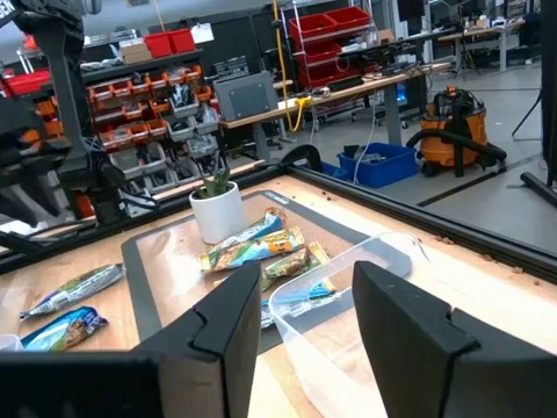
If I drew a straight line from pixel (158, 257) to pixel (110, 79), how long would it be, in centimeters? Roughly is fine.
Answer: 189 cm
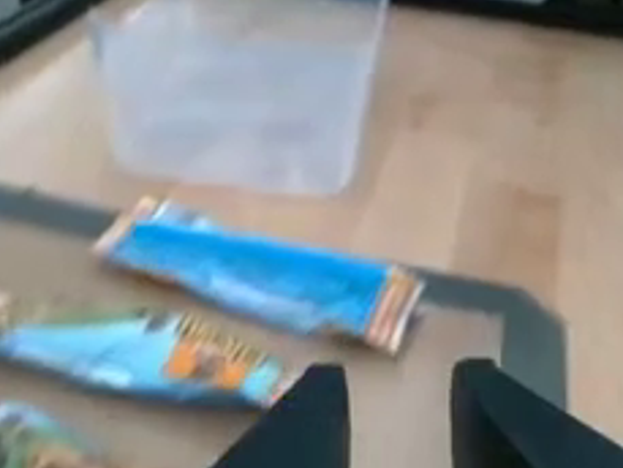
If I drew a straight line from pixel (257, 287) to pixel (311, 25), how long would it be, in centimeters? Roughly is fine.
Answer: 28 cm
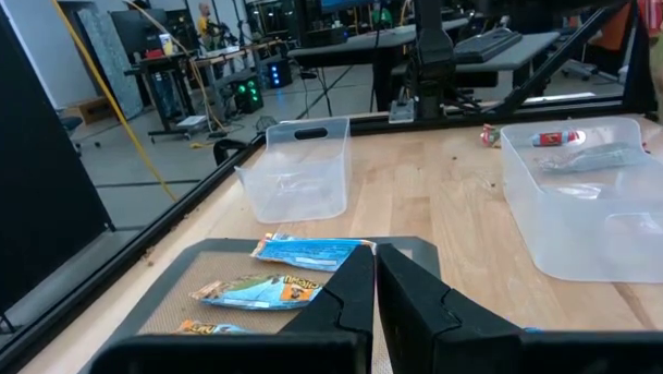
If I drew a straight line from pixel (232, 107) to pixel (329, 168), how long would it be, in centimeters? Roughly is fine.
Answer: 455 cm
